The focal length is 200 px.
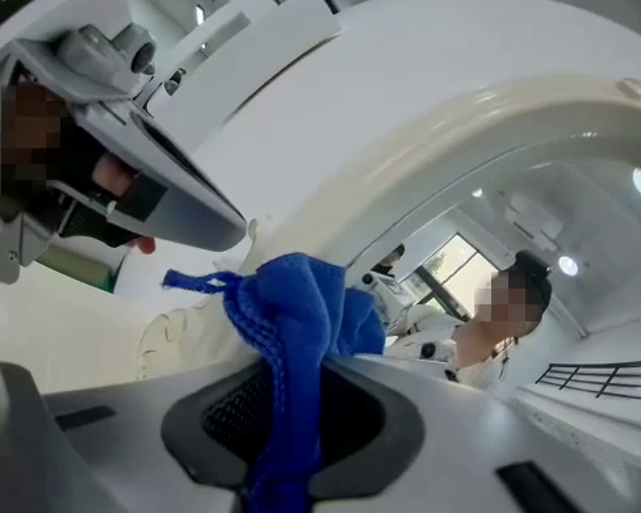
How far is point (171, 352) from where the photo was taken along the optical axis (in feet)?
0.547

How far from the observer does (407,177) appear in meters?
0.111

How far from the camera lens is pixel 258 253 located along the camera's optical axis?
142mm

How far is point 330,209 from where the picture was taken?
12.5cm

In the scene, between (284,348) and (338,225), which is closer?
(284,348)

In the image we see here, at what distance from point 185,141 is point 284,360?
3.240 feet

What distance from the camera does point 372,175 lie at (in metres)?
0.120

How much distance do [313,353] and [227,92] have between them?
985mm

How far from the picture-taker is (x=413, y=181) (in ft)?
0.371

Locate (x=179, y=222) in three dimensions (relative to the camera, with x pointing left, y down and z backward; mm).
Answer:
(62, -15, -74)

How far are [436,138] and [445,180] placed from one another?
2.8 centimetres

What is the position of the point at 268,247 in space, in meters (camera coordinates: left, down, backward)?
(0.037, -0.006, -0.138)

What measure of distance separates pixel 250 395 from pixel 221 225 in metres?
0.081

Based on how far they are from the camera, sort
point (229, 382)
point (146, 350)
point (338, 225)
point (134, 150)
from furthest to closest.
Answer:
point (146, 350), point (338, 225), point (229, 382), point (134, 150)

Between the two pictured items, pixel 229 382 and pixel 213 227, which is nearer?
pixel 229 382

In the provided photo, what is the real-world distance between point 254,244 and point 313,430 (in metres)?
0.128

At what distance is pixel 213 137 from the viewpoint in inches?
28.27

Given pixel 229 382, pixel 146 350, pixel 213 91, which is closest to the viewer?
pixel 229 382

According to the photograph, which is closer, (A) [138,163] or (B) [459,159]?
(A) [138,163]

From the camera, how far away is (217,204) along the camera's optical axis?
0.290 feet

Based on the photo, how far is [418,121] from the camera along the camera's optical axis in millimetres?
122

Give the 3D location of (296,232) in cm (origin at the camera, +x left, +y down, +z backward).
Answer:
(1.6, -1.6, -13.1)

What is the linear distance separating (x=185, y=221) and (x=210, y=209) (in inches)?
0.50
